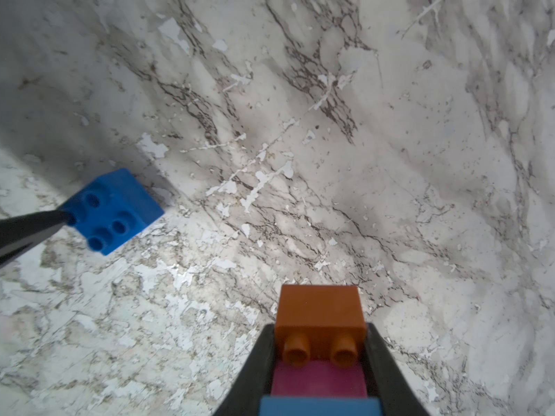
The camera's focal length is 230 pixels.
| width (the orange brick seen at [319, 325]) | 2.9 cm |
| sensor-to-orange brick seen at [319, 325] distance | 7.5 cm |
